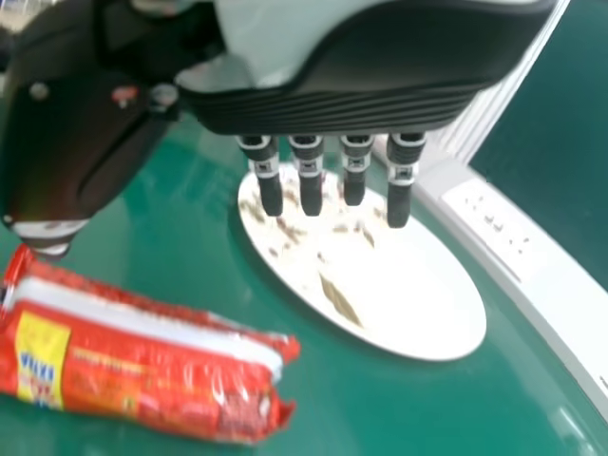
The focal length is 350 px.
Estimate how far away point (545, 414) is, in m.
0.29
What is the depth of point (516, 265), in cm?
49.0
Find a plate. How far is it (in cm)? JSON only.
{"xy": [393, 287], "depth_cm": 35.1}
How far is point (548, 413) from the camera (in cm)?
29.2
